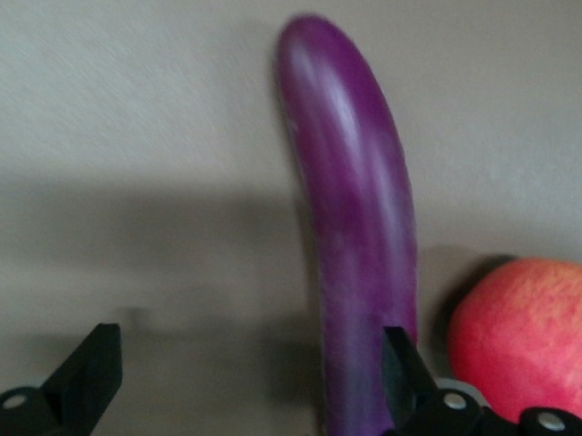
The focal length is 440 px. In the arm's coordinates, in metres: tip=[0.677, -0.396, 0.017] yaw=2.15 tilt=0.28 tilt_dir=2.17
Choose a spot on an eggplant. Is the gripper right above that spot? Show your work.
Eggplant: pixel (354, 254)
Where the gripper would land: (241, 311)
Gap right in the picture ≈ 0.036 m
Gap up in the picture ≈ 0.030 m
Picture right, in the arm's axes = (cos(yaw), sin(yaw)) = (cos(2.15), sin(2.15)) = (-0.547, 0.837)
Picture up, in the arm's axes = (-sin(yaw), cos(yaw)) = (-0.837, -0.547)
Move = gap right × picture right + gap up × picture up = 0.036 × (-0.547, 0.837) + 0.030 × (-0.837, -0.547) = (-0.045, 0.014) m
New position = tip + move = (0.677, -0.396) + (-0.045, 0.014) = (0.632, -0.382) m
Distance to move = √((-0.045)² + 0.014²) = 0.047 m
Lined up (within 0.02 m)? 0.047 ≥ 0.02, so no
